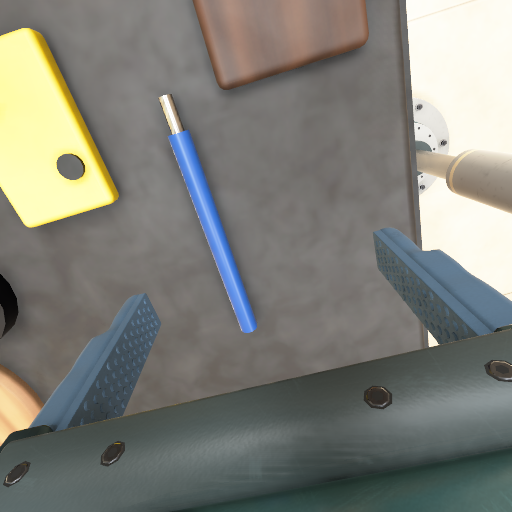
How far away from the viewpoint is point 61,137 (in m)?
0.26

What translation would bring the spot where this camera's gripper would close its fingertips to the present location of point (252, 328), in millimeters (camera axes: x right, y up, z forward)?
(-6, -71, 203)

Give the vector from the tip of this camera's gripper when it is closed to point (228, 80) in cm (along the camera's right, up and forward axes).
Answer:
(-2.5, 15.6, 10.5)

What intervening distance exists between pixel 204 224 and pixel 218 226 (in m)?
0.01

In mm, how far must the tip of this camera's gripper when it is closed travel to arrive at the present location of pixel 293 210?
182

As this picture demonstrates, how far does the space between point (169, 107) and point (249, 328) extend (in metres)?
0.23

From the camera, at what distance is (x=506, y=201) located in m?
0.62

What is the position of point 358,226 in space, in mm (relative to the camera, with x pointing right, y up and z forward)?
(109, 31, 332)

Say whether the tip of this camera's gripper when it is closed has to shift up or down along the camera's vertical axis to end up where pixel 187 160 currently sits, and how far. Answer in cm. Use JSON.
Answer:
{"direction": "up", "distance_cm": 9.6}

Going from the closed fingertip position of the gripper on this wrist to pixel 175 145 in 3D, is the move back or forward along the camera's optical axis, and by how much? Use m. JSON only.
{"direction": "forward", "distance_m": 0.119}

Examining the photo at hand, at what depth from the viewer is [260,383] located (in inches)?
16.37

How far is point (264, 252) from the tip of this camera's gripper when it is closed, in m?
0.19

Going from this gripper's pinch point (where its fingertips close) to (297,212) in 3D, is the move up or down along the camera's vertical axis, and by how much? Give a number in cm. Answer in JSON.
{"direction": "up", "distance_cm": 5.7}

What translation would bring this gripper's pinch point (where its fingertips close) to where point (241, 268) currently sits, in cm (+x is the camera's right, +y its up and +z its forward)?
(-1.8, -0.2, 19.2)

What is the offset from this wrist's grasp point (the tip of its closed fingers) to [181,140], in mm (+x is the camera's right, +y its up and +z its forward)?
(-66, 111, 117)

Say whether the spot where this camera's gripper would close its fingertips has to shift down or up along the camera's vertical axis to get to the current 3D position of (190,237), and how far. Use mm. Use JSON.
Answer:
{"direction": "up", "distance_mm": 31}

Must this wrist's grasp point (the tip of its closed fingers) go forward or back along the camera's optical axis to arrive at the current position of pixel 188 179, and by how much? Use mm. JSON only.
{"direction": "forward", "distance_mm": 132}

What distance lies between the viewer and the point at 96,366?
0.360 feet

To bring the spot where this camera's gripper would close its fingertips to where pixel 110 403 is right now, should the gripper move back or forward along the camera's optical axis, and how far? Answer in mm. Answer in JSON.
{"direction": "back", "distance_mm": 45}
